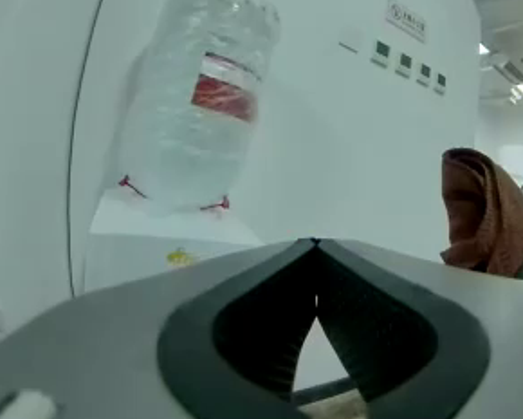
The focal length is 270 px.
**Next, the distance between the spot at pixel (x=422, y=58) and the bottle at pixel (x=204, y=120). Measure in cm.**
98 centimeters

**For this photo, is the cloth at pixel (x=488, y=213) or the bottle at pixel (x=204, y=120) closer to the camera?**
The cloth

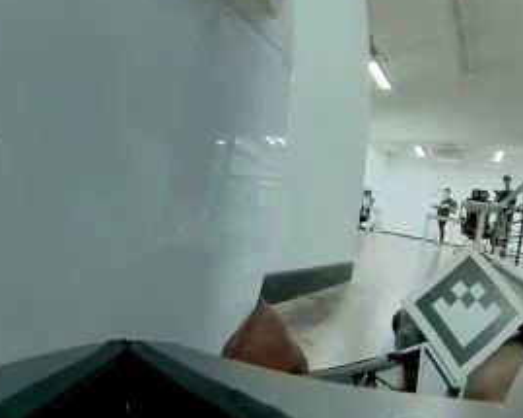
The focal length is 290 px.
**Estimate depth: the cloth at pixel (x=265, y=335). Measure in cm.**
23 centimeters

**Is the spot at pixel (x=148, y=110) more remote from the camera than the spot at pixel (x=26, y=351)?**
Yep

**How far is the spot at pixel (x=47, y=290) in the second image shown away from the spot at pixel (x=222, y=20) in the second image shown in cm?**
18 centimeters

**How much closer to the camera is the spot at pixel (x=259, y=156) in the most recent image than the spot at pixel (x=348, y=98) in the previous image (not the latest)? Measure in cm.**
59 centimeters

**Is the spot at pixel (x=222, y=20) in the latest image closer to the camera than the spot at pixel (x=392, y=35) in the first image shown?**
Yep

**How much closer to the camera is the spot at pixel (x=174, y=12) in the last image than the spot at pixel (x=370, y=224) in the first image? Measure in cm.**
84 centimeters

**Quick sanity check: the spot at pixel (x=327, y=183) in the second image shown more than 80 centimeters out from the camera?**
Yep

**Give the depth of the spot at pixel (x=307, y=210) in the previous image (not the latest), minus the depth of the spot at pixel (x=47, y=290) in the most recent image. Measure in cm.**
78 centimeters

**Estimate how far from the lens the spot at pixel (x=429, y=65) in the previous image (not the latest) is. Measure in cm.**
89 centimeters

